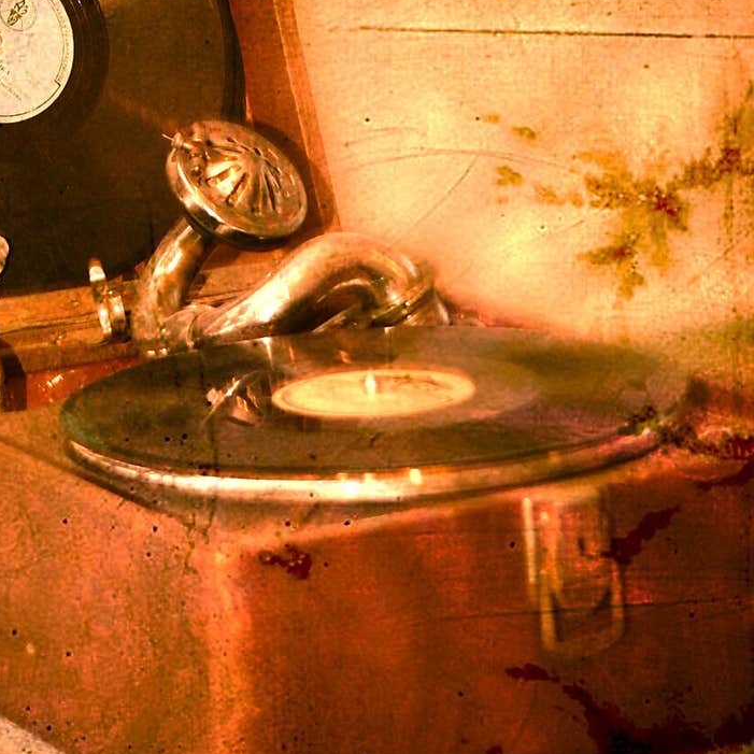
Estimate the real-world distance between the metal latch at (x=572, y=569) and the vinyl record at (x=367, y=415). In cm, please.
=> 10 centimeters
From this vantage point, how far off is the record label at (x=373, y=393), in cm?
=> 60 centimeters
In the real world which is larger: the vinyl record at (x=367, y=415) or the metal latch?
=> the vinyl record
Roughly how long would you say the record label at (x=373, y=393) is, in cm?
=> 8 centimeters
